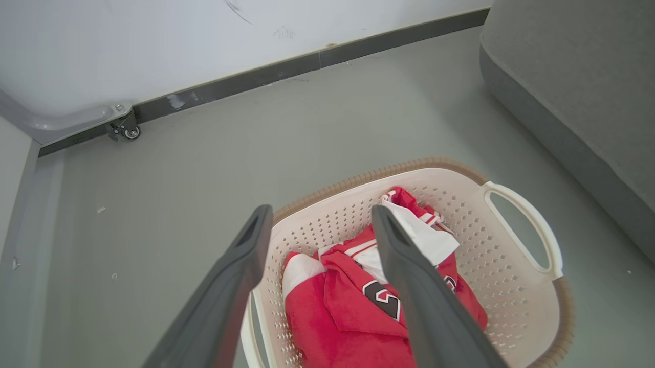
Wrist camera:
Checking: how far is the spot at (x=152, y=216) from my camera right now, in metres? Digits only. 0.467
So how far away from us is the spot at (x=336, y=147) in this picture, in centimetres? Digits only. 52.6
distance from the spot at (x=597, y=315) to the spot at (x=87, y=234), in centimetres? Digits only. 89.6
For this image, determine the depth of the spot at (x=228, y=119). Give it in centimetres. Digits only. 57.9
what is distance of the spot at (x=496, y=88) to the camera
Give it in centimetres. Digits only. 49.5
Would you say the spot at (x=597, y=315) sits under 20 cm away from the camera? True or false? False
